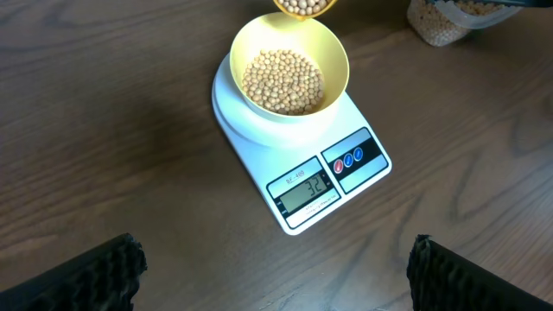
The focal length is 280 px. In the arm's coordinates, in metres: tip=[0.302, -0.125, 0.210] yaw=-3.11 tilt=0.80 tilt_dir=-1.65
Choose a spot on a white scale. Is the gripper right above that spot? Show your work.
White scale: at (314, 162)
Where the gripper would land: (253, 253)
Offset right in the picture ≈ 0.062 m
Offset up in the picture ≈ 0.096 m
Picture right, in the arm's axes = (cos(yaw), sin(yaw)) = (cos(-3.11), sin(-3.11)) = (-1.000, -0.032)
Picture up, in the arm's axes = (-sin(yaw), cos(yaw)) = (0.032, -1.000)
Move = offset right × picture right + offset up × picture up = 0.062 × (-1.000, -0.032) + 0.096 × (0.032, -1.000) = (-0.059, -0.098) m
Goal = tip + move = (0.302, -0.125) + (-0.059, -0.098) = (0.243, -0.223) m
Distance to move = √((-0.059)² + (-0.098)²) = 0.114 m
Lined up (within 0.02 m)? 0.114 ≥ 0.02, so no
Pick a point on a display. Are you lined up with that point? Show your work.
Display: at (312, 187)
Where the gripper would land: (253, 253)
Offset right in the picture ≈ 0.060 m
Offset up in the picture ≈ 0.069 m
Picture right, in the arm's axes = (cos(yaw), sin(yaw)) = (cos(-3.11), sin(-3.11)) = (-1.000, -0.032)
Picture up, in the arm's axes = (-sin(yaw), cos(yaw)) = (0.032, -1.000)
Move = offset right × picture right + offset up × picture up = 0.060 × (-1.000, -0.032) + 0.069 × (0.032, -1.000) = (-0.058, -0.071) m
Goal = tip + move = (0.302, -0.125) + (-0.058, -0.071) = (0.244, -0.196) m
Distance to move = √((-0.058)² + (-0.071)²) = 0.092 m
Lined up (within 0.02 m)? 0.092 ≥ 0.02, so no
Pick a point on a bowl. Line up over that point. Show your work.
Bowl: at (275, 31)
Where the gripper would land: (253, 253)
Offset right in the picture ≈ 0.011 m
Offset up in the picture ≈ 0.226 m
Picture right, in the arm's axes = (cos(yaw), sin(yaw)) = (cos(-3.11), sin(-3.11)) = (-1.000, -0.032)
Picture up, in the arm's axes = (-sin(yaw), cos(yaw)) = (0.032, -1.000)
Move = offset right × picture right + offset up × picture up = 0.011 × (-1.000, -0.032) + 0.226 × (0.032, -1.000) = (-0.004, -0.226) m
Goal = tip + move = (0.302, -0.125) + (-0.004, -0.226) = (0.298, -0.351) m
Distance to move = √((-0.004)² + (-0.226)²) = 0.226 m
Lined up before moving (within 0.02 m)? 0.226 ≥ 0.02, so no
